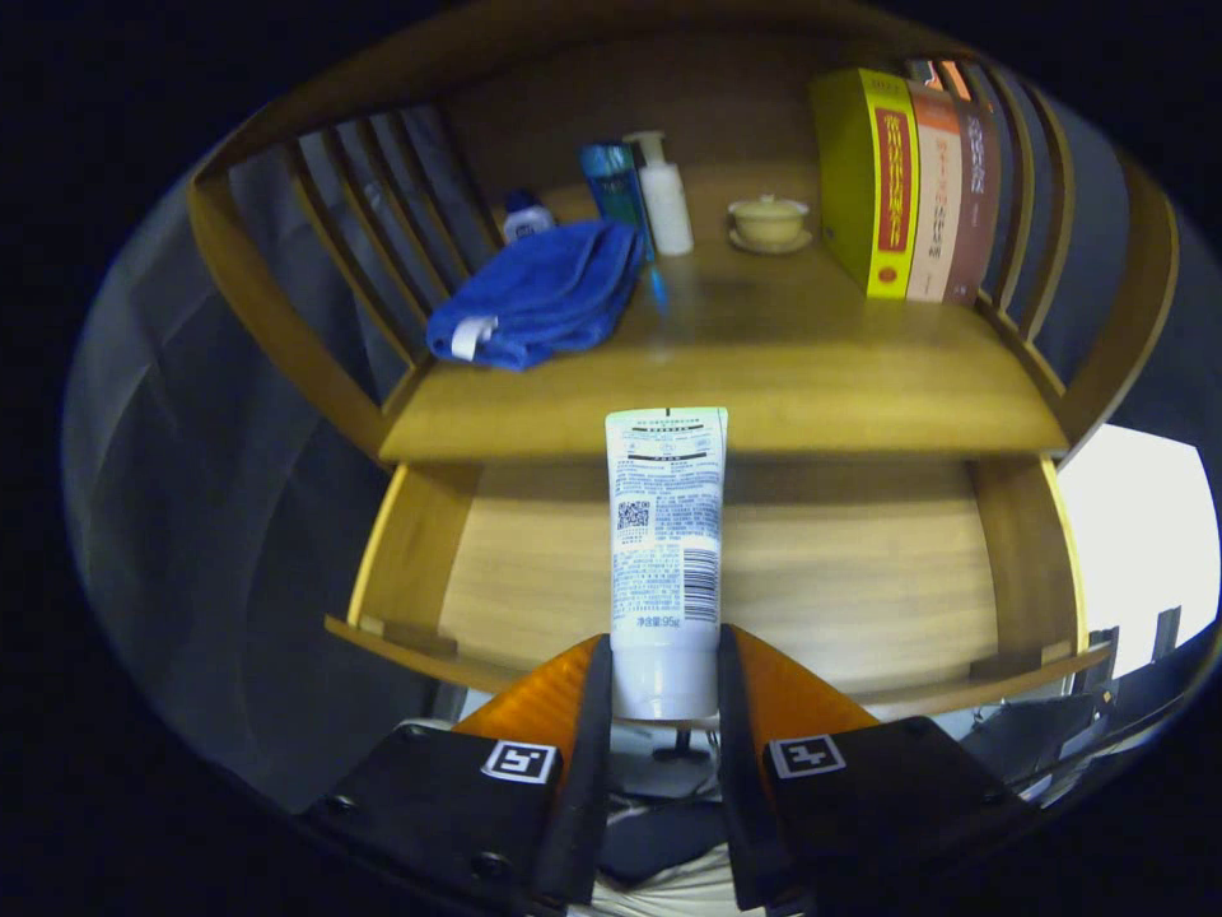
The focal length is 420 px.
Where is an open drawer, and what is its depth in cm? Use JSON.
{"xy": [858, 572], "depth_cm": 30.5}
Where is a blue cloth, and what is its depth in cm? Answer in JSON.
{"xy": [541, 299], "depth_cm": 30.9}
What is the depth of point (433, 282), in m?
0.308
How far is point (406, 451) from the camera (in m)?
0.298
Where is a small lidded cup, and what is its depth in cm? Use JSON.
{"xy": [769, 220], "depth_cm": 35.9}
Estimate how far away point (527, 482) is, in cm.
42.0
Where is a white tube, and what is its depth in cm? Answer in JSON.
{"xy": [665, 547], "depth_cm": 13.9}
